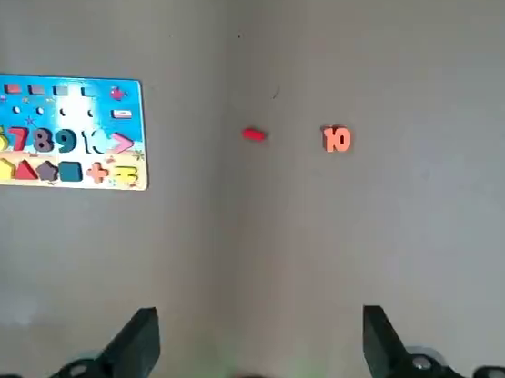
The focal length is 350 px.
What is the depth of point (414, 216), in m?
0.59
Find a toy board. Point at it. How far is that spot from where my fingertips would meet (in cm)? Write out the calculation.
Where the fingertips would meet: pixel (263, 308), depth ≈ 15.6 cm
Toy board: pixel (70, 133), depth ≈ 56.7 cm
Forward = object depth - fingertip depth = 56.7 - 15.6 = 41.1 cm
Right of the fingertips ≈ -33.6 cm
Down from the fingertips ≈ -13.9 cm
Straight-line distance = sqrt(forward^2 + right^2 + down^2) = sqrt(41.1^2 + (-33.6)^2 + (-13.9)^2) = 54.9 cm
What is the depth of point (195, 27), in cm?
51.9
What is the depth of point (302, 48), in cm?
52.2
